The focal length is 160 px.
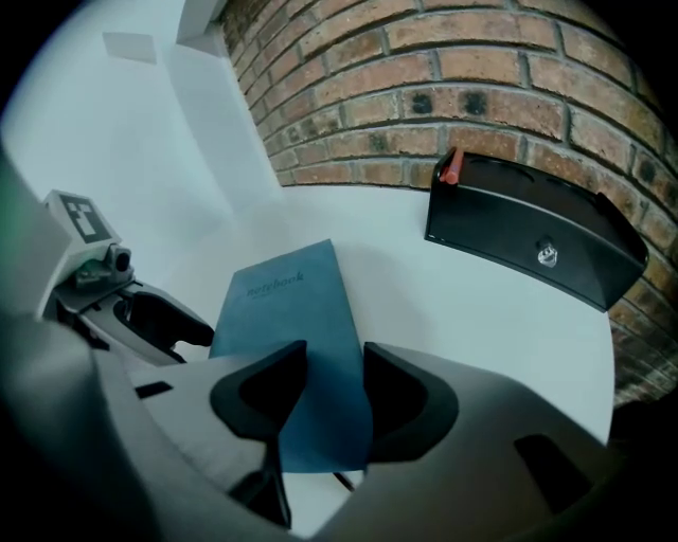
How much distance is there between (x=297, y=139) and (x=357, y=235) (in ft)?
1.16

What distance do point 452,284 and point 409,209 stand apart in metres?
0.14

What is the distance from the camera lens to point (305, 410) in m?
0.09

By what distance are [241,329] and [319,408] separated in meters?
0.10

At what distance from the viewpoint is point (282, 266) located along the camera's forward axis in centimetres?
16.7

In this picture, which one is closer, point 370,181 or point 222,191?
point 370,181

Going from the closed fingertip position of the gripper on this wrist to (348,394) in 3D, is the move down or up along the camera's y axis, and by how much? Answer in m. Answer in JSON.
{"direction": "down", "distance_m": 0.032}

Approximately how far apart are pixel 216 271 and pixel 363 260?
0.26 metres

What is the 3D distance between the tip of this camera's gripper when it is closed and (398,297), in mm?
71

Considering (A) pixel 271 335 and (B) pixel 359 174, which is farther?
(B) pixel 359 174

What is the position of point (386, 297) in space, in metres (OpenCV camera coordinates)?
(0.043, 0.027, 0.136)

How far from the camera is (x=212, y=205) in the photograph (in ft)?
1.39

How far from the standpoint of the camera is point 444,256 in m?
0.15

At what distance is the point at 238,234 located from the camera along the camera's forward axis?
334mm

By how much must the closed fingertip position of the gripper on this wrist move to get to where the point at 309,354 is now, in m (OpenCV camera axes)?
(-0.014, 0.012, 0.003)

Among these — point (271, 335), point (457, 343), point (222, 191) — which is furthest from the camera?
point (222, 191)

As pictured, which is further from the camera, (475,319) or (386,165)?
(386,165)

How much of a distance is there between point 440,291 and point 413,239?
2.96 inches

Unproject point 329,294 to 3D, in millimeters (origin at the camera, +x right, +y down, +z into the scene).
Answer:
(-6, 23, 133)

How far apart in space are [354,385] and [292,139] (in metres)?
0.52

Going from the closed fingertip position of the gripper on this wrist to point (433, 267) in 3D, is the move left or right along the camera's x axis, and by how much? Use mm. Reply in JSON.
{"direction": "right", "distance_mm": 102}

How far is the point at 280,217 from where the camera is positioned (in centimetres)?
32.7

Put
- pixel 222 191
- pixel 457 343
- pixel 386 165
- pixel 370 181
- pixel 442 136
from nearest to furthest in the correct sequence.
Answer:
pixel 457 343, pixel 442 136, pixel 386 165, pixel 370 181, pixel 222 191

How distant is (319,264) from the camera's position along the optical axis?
0.504 ft

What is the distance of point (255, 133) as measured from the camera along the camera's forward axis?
0.41 m

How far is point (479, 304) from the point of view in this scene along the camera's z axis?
0.10 m

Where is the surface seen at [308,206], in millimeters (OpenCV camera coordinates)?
(-60, -128, 323)
